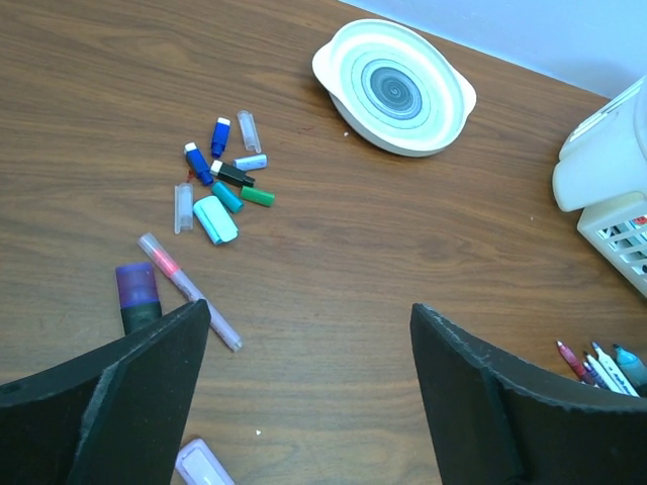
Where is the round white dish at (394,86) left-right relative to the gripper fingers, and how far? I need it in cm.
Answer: 9.0 cm to the right.
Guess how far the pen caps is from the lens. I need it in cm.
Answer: 35.9 cm.
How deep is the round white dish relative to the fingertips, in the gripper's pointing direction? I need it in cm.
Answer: 38.1 cm.
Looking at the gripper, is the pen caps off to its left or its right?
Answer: Left.
